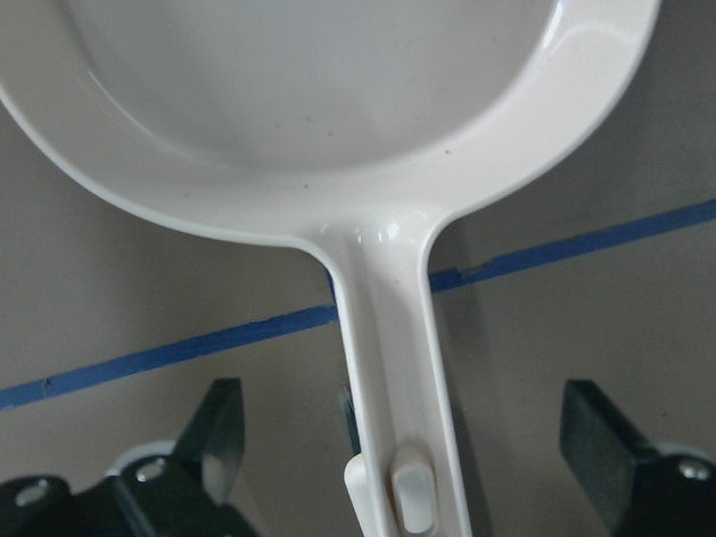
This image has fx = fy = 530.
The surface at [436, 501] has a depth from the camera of 17.9 centimetres.
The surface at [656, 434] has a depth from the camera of 28.6 centimetres.
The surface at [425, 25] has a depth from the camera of 21.0 centimetres.
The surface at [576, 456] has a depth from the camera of 13.3 centimetres.
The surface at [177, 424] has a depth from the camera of 25.3 centimetres.
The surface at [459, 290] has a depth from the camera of 24.9 centimetres.
